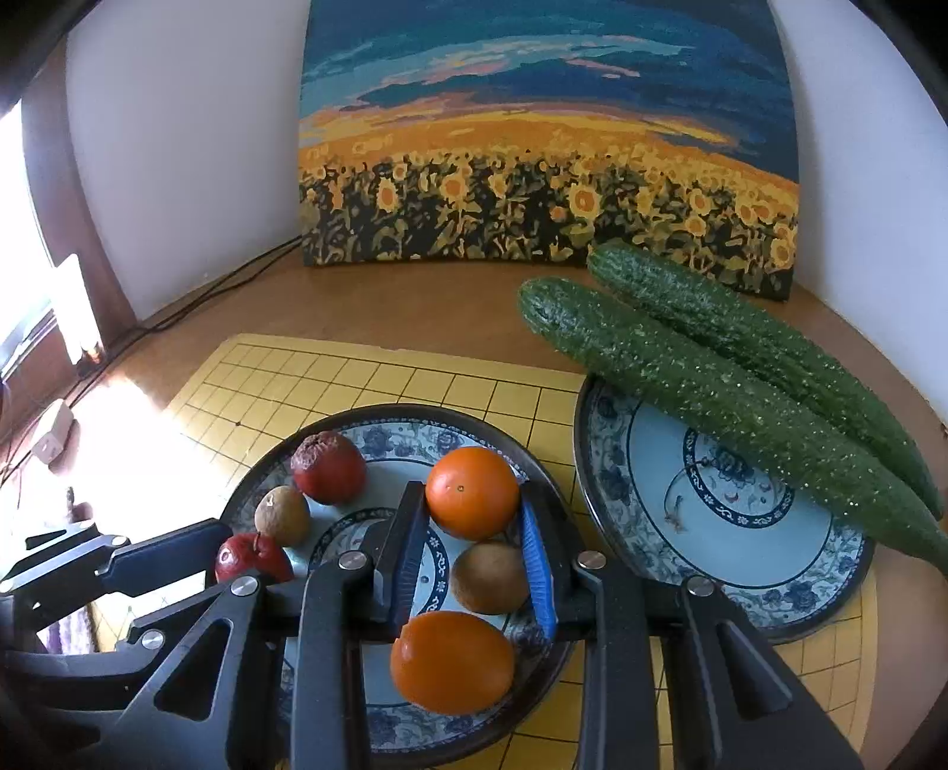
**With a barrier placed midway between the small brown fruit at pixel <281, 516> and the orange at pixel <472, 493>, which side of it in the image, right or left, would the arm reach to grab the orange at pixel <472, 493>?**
right

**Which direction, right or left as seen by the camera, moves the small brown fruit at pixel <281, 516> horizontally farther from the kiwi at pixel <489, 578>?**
left

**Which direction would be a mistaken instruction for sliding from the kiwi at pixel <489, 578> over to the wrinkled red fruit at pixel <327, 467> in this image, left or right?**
right

